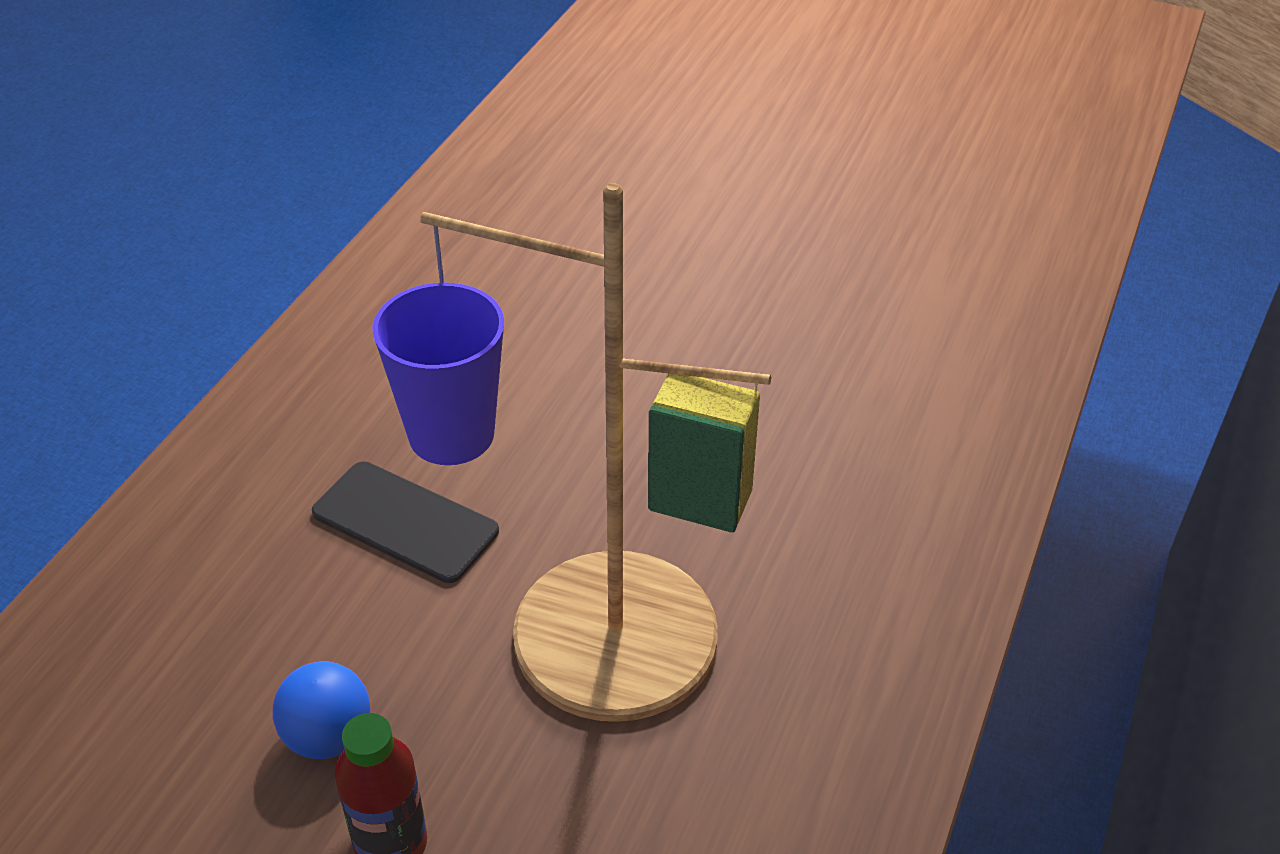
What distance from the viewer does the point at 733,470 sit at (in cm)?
87.6

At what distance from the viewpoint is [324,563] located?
1.149 metres

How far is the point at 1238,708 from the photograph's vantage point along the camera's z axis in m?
1.266

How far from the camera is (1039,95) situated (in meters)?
1.644

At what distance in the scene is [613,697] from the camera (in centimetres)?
104.5

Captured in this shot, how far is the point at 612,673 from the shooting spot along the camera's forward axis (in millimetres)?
1059

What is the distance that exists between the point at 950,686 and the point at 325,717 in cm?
45.1

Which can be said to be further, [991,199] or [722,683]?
[991,199]

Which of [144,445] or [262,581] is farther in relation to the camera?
[144,445]

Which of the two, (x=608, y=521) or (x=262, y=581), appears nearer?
(x=608, y=521)

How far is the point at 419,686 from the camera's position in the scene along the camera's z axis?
3.500 feet

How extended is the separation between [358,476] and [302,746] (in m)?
0.281

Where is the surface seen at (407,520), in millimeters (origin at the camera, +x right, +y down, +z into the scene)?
(-188, 75, 1171)

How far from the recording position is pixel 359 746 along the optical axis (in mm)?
881

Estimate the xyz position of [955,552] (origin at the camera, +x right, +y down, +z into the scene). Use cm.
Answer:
(25.3, 10.1, 116.2)

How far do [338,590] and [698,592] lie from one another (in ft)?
0.919

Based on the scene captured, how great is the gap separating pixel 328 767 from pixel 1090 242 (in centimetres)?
90.3
